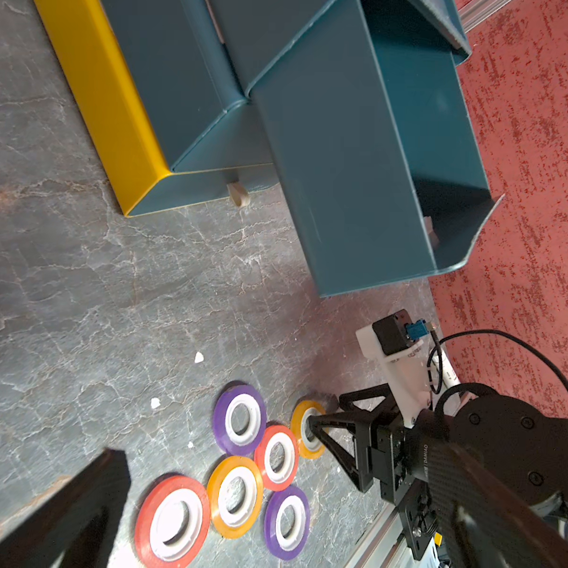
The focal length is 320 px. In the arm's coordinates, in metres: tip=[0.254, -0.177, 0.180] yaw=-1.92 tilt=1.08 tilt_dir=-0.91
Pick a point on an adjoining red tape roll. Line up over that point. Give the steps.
Adjoining red tape roll: at (162, 551)
Spot straight below the gripper: (95, 437)
Error right in the picture ≈ 0.053 m
Error up in the picture ≈ -0.069 m
Picture right, in the arm's axes = (cos(yaw), sin(yaw)) = (cos(-1.92), sin(-1.92)) = (-0.342, -0.940)
Picture up, in the arm's axes = (-sin(yaw), cos(yaw)) = (0.940, -0.342)
Move = error right · picture right + error up · picture up = 0.053 · (-0.342, -0.940) + (-0.069) · (0.940, -0.342) = (-0.083, -0.026) m
New position = tip + move = (0.254, -0.177) + (-0.083, -0.026) = (0.171, -0.203) m
Distance to move = √((-0.083)² + (-0.026)²) = 0.087 m
Already lined up (within 0.02 m)? 0.087 ≥ 0.02, so no
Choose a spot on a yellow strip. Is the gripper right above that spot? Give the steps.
Yellow strip: at (76, 24)
Spot straight below the gripper: (95, 437)
Error right in the picture ≈ -0.072 m
Error up in the picture ≈ 0.243 m
Picture right, in the arm's axes = (cos(yaw), sin(yaw)) = (cos(-1.92), sin(-1.92)) = (-0.342, -0.940)
Picture up, in the arm's axes = (-sin(yaw), cos(yaw)) = (0.940, -0.342)
Move = error right · picture right + error up · picture up = -0.072 · (-0.342, -0.940) + 0.243 · (0.940, -0.342) = (0.253, -0.015) m
New position = tip + move = (0.254, -0.177) + (0.253, -0.015) = (0.507, -0.192) m
Distance to move = √(0.253² + (-0.015)²) = 0.253 m
Lined up (within 0.02 m)? 0.253 ≥ 0.02, so no
